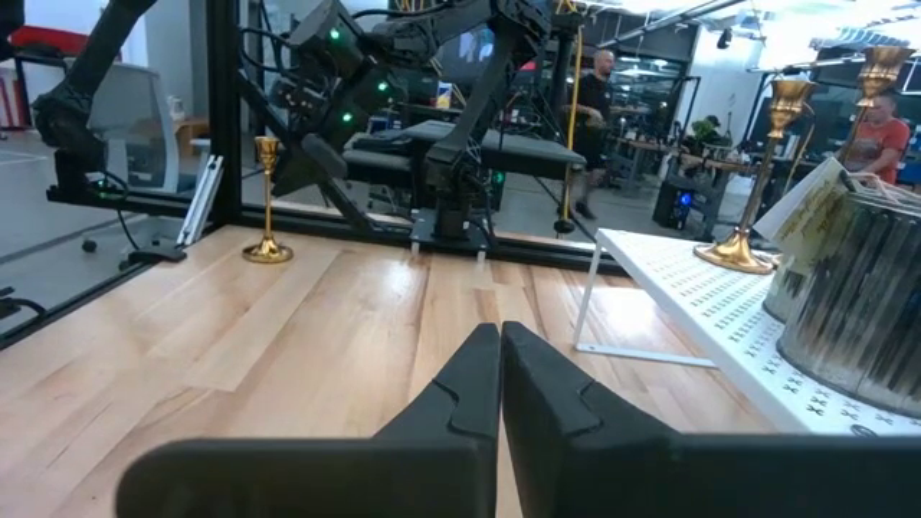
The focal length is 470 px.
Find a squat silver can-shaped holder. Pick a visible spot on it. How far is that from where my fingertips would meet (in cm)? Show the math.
Where the fingertips would meet: at (503, 342), depth ≈ 10.9 cm
Squat silver can-shaped holder: at (849, 343), depth ≈ 22.3 cm
Forward = object depth − fingertip depth = 22.3 − 10.9 = 11.4 cm
Right of the fingertips ≈ 17.8 cm
Down from the fingertips ≈ 2.0 cm
Distance = √(forward² + right² + down²) = √(11.4² + 17.8² + 2.0²) = 21.2 cm
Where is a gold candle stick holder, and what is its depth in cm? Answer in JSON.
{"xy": [269, 252], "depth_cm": 64.6}
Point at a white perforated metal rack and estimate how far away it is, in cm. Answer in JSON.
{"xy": [708, 295], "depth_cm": 33.6}
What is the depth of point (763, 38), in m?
4.127
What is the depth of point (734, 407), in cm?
45.1
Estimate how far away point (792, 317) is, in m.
0.259
